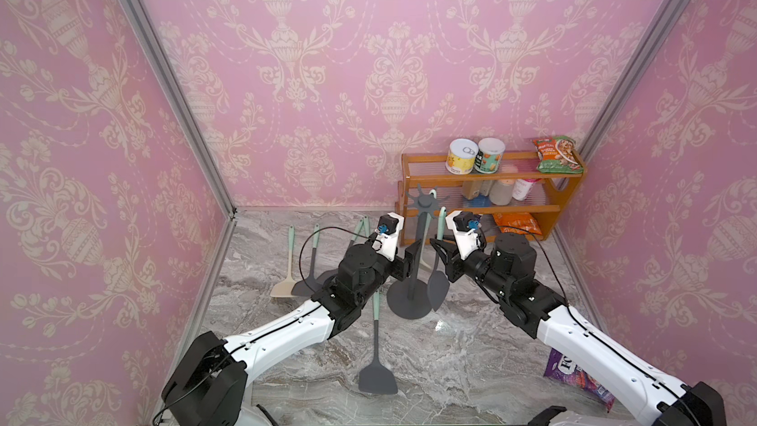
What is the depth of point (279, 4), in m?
0.767
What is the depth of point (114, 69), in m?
0.719
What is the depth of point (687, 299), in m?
0.737
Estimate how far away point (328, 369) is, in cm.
86.5
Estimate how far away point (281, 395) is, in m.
0.831
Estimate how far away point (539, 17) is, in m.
0.776
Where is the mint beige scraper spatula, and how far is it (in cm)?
(288, 286), 99.7 cm
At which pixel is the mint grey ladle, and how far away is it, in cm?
(438, 286), 82.5 cm
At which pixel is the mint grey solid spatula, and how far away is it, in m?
(378, 378), 0.847 m
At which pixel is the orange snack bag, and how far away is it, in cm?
(512, 222), 112.5 cm
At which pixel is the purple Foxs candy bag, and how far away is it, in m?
(556, 369), 0.843 m
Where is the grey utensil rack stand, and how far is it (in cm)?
(411, 298), 99.0 cm
